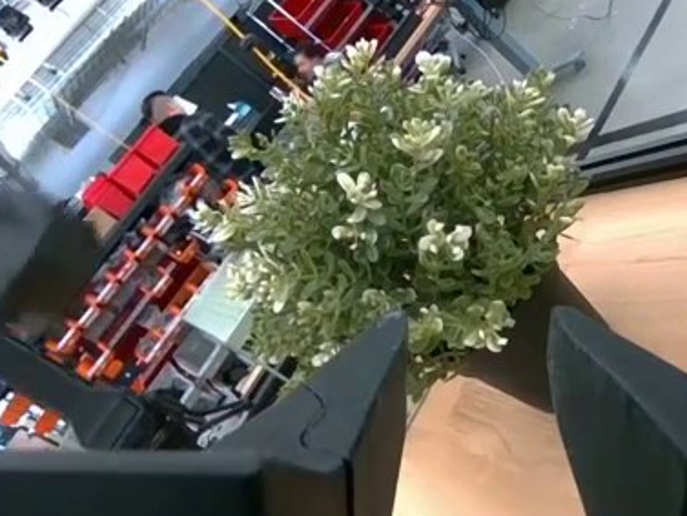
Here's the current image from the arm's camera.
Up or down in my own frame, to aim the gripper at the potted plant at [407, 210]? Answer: down
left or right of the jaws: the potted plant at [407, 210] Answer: left
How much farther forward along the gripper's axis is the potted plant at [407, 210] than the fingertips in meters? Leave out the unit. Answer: 0.138
